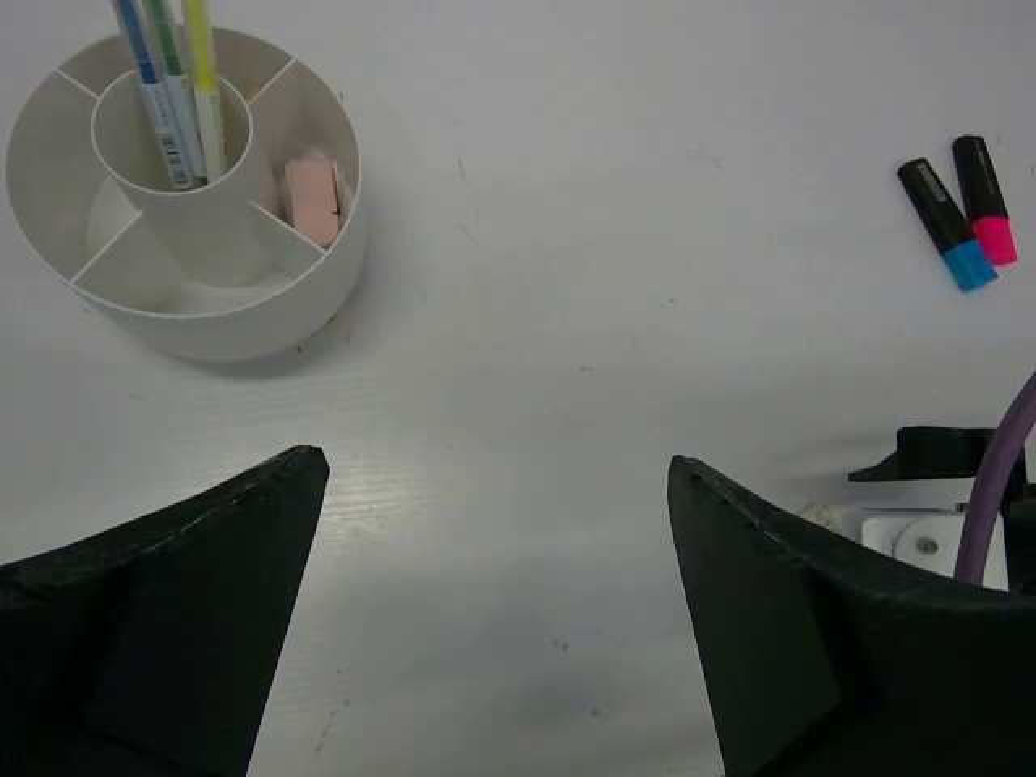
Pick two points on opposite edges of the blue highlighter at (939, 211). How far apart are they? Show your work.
True size ≈ 10.3 cm
Endpoints: (912, 162), (981, 287)
Size in the image = √((981 − 912)² + (287 − 162)²) = 143 px
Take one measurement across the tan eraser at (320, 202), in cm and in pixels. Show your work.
True size ≈ 2.3 cm
Endpoints: (292, 206), (337, 201)
Size in the image = √((337 − 292)² + (206 − 201)²) = 45 px
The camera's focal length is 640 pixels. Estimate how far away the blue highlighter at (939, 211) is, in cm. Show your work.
Distance = focal length × true size ÷ size in the image = 640 × 10.3 ÷ 143 = 46.1 cm
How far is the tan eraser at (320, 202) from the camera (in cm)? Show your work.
Distance = focal length × true size ÷ size in the image = 640 × 2.3 ÷ 45 = 32.7 cm
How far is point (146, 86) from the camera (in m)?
0.26
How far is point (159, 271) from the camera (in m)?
0.30
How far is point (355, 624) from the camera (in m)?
0.33
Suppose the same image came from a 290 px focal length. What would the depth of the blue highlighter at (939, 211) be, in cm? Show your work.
Distance = focal length × true size ÷ size in the image = 290 × 10.3 ÷ 143 = 20.9 cm
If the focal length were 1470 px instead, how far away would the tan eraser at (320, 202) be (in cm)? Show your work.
Distance = focal length × true size ÷ size in the image = 1470 × 2.3 ÷ 45 = 75.1 cm
